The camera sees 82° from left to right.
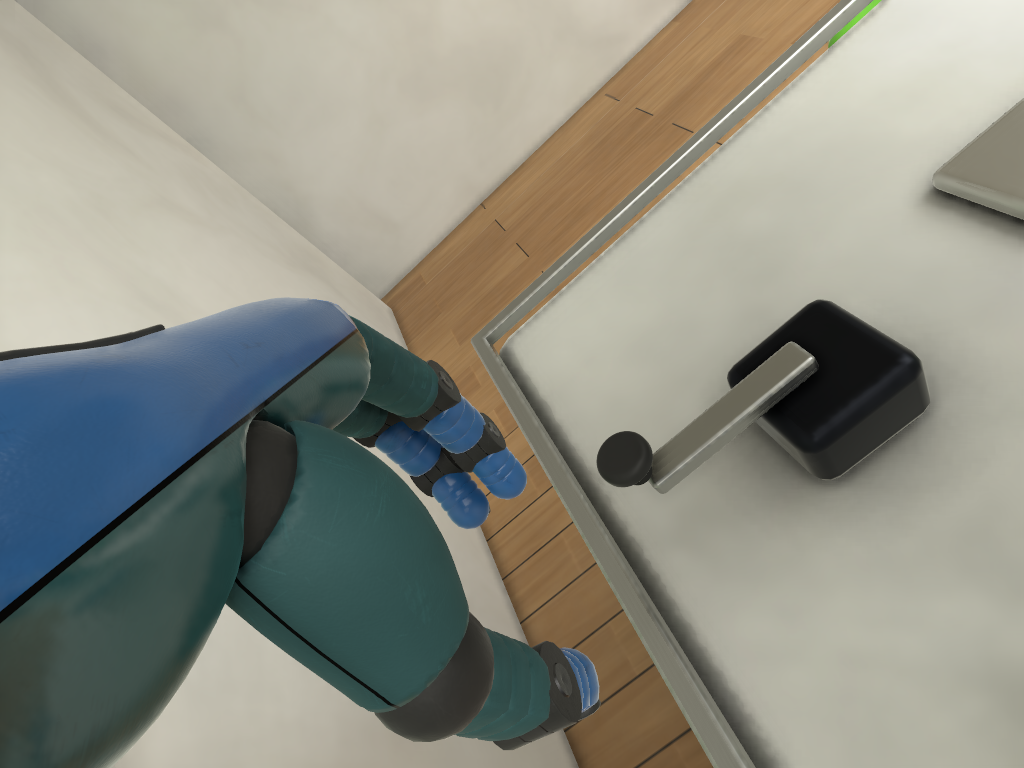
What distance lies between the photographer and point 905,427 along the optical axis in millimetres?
300

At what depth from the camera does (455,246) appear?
2.576 m

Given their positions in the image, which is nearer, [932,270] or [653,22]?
[932,270]

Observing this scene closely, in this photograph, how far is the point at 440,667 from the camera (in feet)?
0.303

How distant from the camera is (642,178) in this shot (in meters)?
2.034

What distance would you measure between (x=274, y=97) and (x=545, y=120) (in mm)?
1090

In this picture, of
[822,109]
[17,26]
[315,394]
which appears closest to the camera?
[315,394]

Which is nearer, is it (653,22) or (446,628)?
(446,628)

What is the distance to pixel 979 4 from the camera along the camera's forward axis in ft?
1.347

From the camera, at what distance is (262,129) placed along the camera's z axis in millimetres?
2175

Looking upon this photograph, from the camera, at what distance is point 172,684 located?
6.4 cm

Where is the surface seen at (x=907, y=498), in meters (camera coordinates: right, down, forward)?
(0.192, 0.056, 0.284)

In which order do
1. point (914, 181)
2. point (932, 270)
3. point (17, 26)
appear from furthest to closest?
point (17, 26)
point (914, 181)
point (932, 270)

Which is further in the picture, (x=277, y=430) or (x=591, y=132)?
(x=591, y=132)

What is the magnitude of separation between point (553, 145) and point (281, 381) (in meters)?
2.644

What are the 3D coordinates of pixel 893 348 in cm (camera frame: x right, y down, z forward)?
(17.9, -1.7, 27.5)

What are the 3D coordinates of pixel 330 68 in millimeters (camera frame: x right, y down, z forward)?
(-664, -1155, 2139)

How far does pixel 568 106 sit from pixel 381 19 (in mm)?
837

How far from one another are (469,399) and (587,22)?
1622mm

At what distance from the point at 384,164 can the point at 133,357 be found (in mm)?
2537

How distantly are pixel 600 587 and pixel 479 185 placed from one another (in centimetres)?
186.8

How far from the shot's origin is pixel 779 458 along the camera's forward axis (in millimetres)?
331

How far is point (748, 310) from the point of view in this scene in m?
0.394
